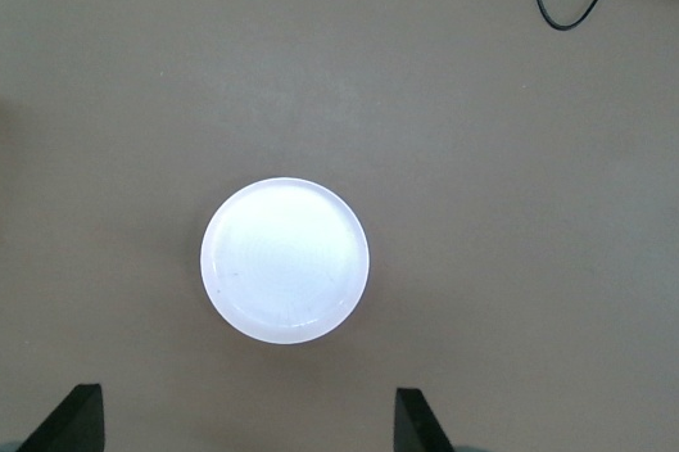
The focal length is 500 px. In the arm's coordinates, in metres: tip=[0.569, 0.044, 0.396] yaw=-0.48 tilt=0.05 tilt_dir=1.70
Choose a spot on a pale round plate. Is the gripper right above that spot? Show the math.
Pale round plate: at (285, 252)
Going straight down, the gripper lands at: (285, 246)
Offset right in the picture ≈ 0.001 m
Offset up in the picture ≈ -0.005 m
Picture right, in the arm's axes = (cos(yaw), sin(yaw)) = (cos(-0.48), sin(-0.48)) = (0.887, -0.462)
Picture up, in the arm's axes = (-sin(yaw), cos(yaw)) = (0.462, 0.887)
Move = offset right × picture right + offset up × picture up = 0.001 × (0.887, -0.462) + (-0.005) × (0.462, 0.887) = (-0.001, -0.005) m
Target = tip + move = (0.569, 0.044) + (-0.001, -0.005) = (0.568, 0.039) m
Length of the move = √((-0.001)² + (-0.005)²) = 0.005 m
Lined up (within 0.02 m)? 0.005 < 0.02, so yes
